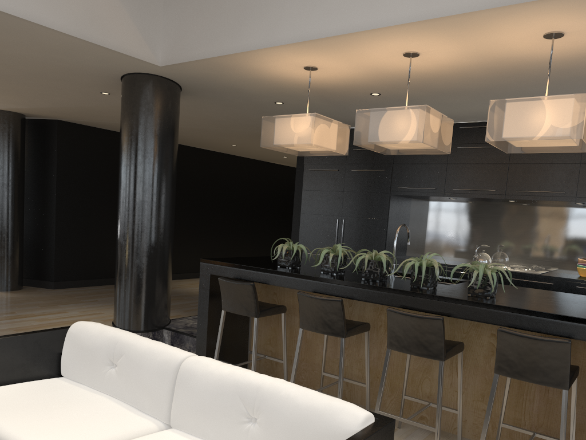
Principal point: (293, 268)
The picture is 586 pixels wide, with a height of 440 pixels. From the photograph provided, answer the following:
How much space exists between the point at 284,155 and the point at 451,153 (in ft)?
17.0

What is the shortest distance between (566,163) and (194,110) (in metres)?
4.42

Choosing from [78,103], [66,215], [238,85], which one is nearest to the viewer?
[238,85]

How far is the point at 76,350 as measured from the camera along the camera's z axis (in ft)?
9.25

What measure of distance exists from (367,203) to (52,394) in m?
5.04

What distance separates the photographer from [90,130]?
8.51m

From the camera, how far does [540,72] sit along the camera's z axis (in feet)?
12.9

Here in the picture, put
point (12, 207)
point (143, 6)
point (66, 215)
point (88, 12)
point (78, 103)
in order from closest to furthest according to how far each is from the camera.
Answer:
point (88, 12) < point (143, 6) < point (78, 103) < point (12, 207) < point (66, 215)

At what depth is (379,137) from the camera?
143 inches

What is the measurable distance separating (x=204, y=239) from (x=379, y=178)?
523cm

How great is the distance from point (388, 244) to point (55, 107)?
4979 mm

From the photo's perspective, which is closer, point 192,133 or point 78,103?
point 78,103

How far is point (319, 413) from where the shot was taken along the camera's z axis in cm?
191

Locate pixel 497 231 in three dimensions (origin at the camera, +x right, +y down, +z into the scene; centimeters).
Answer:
(263, -47, 650)

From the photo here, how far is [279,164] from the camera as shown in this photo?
1268 cm

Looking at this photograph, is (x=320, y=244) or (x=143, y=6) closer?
(x=143, y=6)

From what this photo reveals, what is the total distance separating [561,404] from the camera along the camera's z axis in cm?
325

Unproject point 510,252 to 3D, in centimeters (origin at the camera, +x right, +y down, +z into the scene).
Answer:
(277, -20, 642)

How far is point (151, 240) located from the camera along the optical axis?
505 cm

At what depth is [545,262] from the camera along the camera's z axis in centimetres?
619

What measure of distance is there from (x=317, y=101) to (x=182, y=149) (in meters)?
5.32

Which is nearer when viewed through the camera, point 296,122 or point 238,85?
point 296,122

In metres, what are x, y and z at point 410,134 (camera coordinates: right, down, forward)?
(0.81, -0.92, 3.48)
